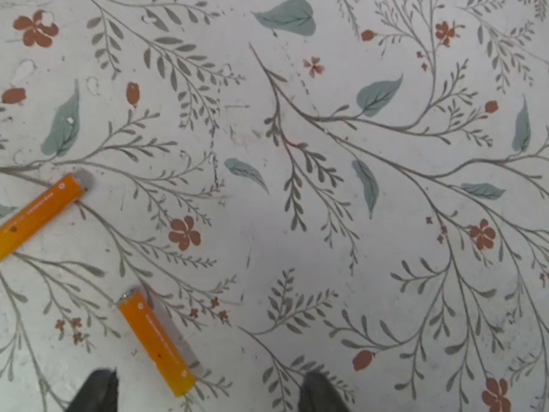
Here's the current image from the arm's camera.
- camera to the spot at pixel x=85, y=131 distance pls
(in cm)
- approximately 17.5 cm
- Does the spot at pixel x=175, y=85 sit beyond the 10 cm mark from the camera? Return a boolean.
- true
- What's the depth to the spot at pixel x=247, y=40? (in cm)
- approximately 20.7 cm
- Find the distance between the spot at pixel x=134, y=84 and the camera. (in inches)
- approximately 7.2 in
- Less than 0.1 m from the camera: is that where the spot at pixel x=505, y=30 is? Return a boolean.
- false
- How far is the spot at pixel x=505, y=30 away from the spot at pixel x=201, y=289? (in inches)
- approximately 9.1 in
